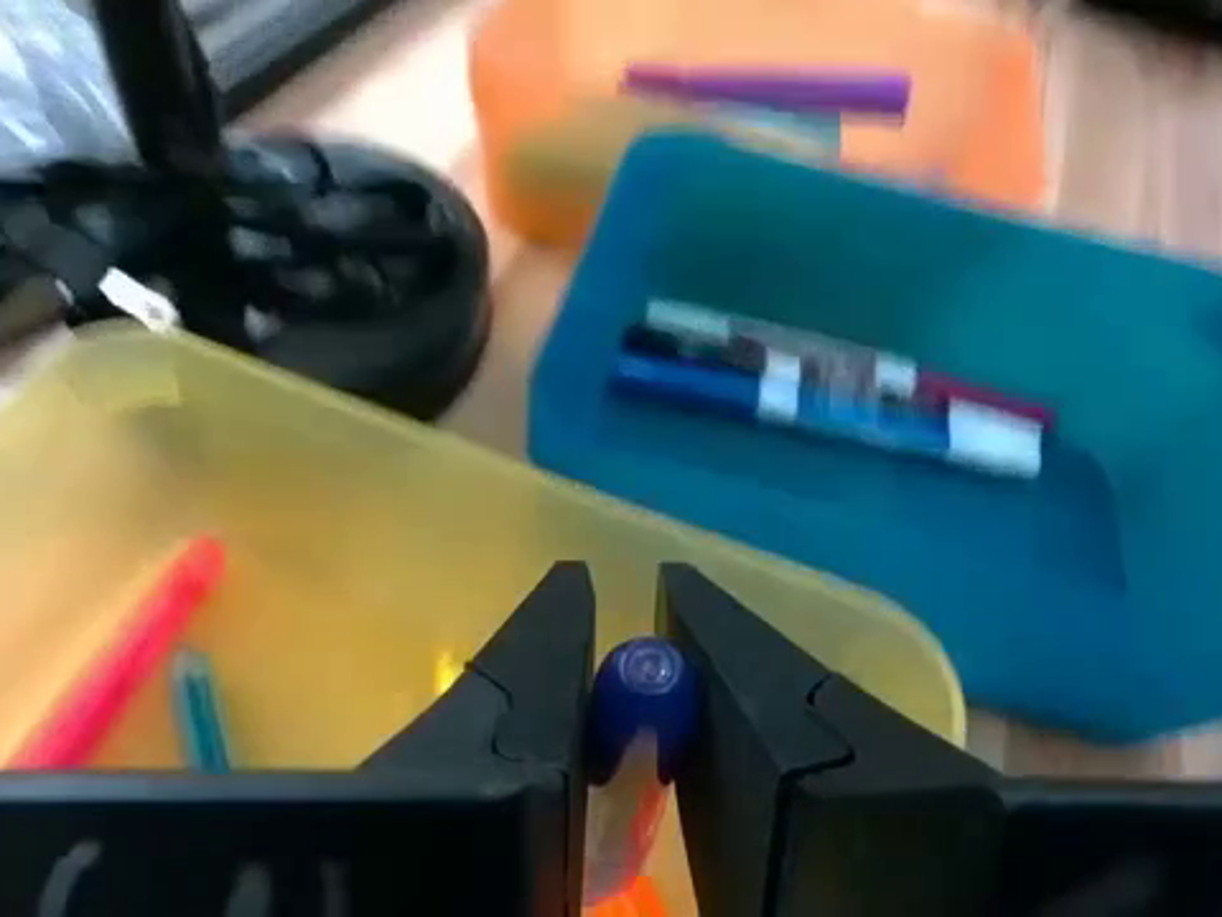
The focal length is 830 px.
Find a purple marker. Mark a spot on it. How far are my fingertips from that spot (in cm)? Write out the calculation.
Where the fingertips would meet: at (636, 609), depth ≈ 11.0 cm
Purple marker: at (795, 90), depth ≈ 33.4 cm
Ahead = object depth - fingertip depth = 33.4 - 11.0 = 22.4 cm
Right of the fingertips ≈ 8.6 cm
Down from the fingertips ≈ -17.2 cm
Distance = sqrt(ahead^2 + right^2 + down^2) = sqrt(22.4^2 + 8.6^2 + (-17.2)^2) = 29.5 cm
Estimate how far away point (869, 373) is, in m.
0.266
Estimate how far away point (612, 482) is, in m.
0.166
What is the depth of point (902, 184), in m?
0.234
